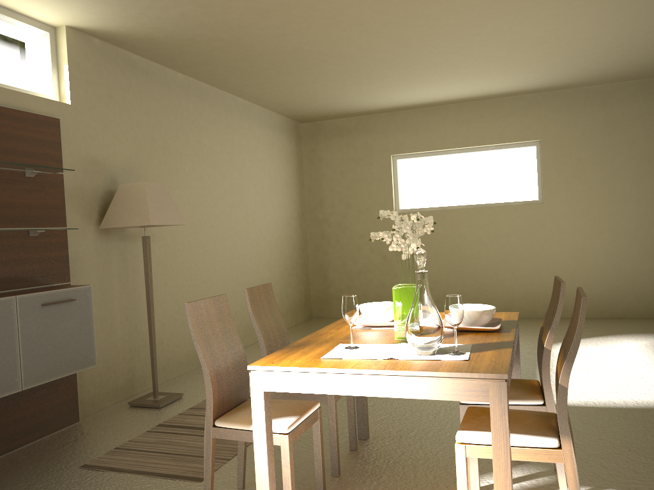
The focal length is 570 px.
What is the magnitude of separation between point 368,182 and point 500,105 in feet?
6.88

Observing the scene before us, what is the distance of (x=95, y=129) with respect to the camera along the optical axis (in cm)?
456

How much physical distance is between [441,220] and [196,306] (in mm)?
5778

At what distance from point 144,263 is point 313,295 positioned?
4.34 metres

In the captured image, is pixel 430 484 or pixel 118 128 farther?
pixel 118 128

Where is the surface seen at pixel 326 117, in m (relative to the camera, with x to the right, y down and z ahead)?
(-0.01, -1.87, 8.32)

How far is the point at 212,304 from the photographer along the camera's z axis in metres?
2.82

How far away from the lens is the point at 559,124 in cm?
740

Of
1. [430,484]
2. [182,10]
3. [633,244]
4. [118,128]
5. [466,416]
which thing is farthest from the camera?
[633,244]

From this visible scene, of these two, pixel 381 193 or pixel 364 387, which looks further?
pixel 381 193

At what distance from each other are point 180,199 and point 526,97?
188 inches

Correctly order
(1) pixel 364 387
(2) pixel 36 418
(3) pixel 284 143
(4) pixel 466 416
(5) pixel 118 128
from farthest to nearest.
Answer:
(3) pixel 284 143, (5) pixel 118 128, (2) pixel 36 418, (4) pixel 466 416, (1) pixel 364 387

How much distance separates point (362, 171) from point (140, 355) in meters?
4.51

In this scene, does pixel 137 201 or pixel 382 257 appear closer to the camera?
pixel 137 201

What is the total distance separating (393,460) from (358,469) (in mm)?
224

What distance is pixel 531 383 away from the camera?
290 centimetres

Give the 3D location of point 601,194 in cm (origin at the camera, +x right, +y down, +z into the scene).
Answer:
(352, -64, 726)

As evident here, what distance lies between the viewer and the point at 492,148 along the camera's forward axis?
7.79 m

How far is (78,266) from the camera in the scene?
4.33 meters

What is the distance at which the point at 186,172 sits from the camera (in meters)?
5.72

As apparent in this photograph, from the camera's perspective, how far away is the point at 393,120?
8164 millimetres

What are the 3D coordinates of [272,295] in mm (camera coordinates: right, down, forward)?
(-336, 308, 3484)

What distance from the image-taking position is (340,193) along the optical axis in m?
8.48
